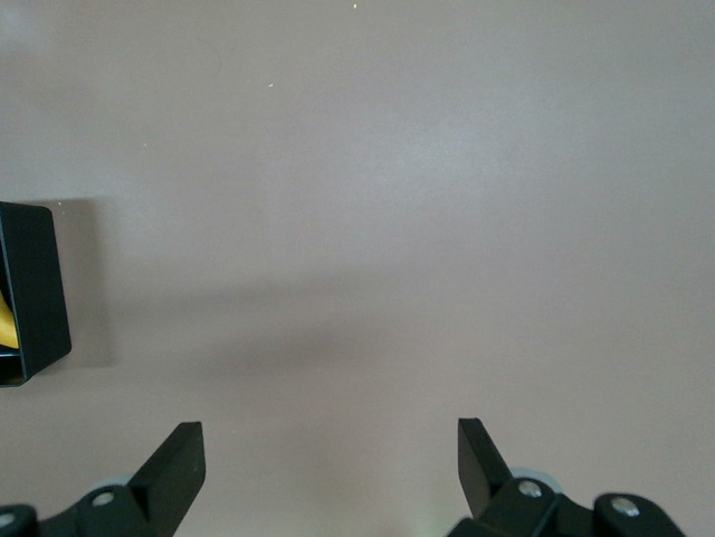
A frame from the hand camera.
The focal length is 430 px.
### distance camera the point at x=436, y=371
64 cm

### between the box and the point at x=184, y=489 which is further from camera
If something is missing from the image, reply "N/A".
the box

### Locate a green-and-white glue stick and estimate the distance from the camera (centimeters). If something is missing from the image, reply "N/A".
N/A

